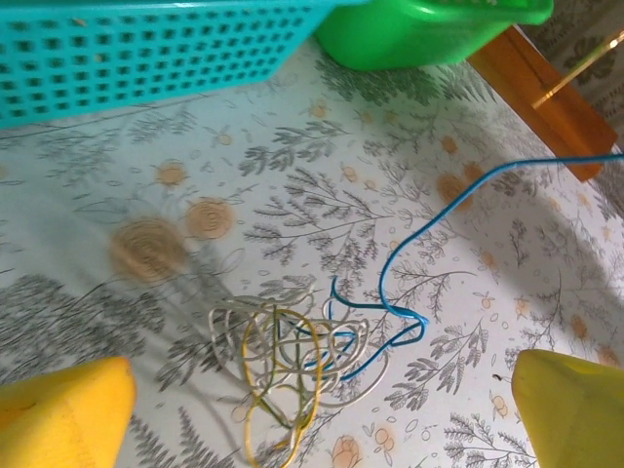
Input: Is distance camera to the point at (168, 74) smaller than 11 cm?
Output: no
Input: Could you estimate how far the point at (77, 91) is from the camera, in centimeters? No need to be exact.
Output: about 21 cm
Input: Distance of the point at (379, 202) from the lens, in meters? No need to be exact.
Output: about 0.30 m
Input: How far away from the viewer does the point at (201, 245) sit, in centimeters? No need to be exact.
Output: about 23 cm
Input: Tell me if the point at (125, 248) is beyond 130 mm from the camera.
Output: yes
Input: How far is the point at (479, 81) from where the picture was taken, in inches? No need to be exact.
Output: about 18 in
